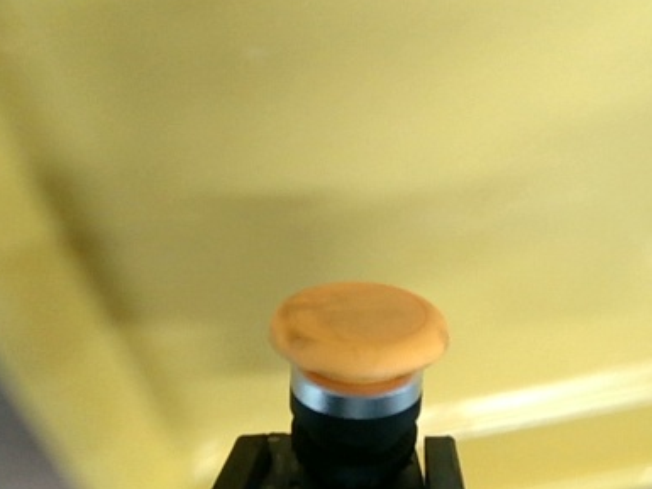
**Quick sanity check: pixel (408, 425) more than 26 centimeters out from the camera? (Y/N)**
N

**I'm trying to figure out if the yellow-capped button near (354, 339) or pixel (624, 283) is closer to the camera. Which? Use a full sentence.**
Between the yellow-capped button near (354, 339) and pixel (624, 283), the one that comes first in depth is the yellow-capped button near (354, 339).

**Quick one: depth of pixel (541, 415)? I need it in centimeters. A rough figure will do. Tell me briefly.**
Pixel (541, 415) sits 28 centimeters from the camera.

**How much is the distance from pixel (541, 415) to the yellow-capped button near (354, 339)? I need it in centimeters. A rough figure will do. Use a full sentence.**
The vector from pixel (541, 415) to the yellow-capped button near (354, 339) has a length of 18 centimeters.

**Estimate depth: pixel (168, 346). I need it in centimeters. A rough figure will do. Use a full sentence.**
From where the picture was taken, pixel (168, 346) is about 26 centimeters away.

